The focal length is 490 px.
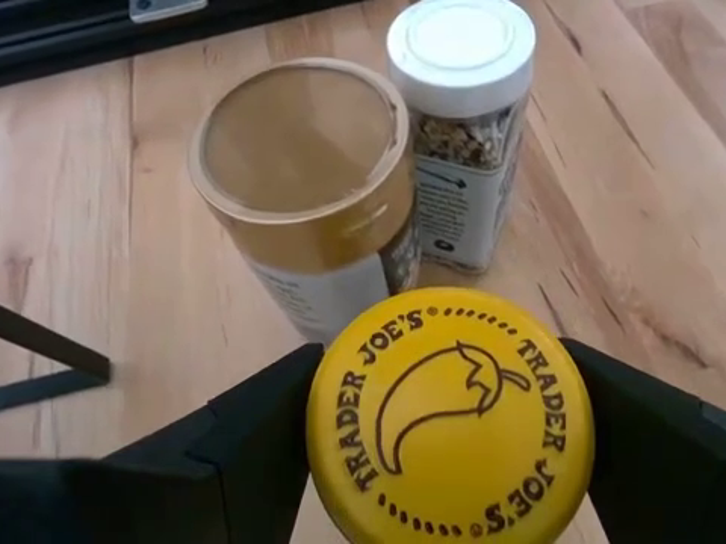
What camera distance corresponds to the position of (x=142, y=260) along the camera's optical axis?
257mm

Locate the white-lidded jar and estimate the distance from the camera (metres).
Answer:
(460, 37), 0.142 metres

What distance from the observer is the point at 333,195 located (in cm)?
11.9

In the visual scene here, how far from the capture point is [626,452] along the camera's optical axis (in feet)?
0.248

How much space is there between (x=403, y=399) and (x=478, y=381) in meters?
0.013

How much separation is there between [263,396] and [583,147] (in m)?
0.234

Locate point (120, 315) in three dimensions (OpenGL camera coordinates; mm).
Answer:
(-116, -21, -244)

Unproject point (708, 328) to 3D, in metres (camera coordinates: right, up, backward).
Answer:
(0.146, -0.024, -0.195)

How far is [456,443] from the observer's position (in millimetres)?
74

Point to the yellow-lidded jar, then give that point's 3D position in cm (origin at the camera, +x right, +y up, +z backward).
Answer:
(451, 416), at (1.4, -2.3, -7.6)

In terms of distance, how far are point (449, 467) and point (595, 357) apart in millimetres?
40

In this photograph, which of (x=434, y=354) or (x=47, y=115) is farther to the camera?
(x=47, y=115)

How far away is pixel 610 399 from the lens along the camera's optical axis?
80 millimetres

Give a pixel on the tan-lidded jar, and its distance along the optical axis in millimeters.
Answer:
[309,151], 130 millimeters

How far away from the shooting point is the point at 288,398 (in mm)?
80

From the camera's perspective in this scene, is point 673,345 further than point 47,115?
No

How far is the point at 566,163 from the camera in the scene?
247 millimetres

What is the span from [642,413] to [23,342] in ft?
0.647

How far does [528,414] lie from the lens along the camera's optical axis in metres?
0.075

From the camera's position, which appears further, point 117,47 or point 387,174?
point 117,47
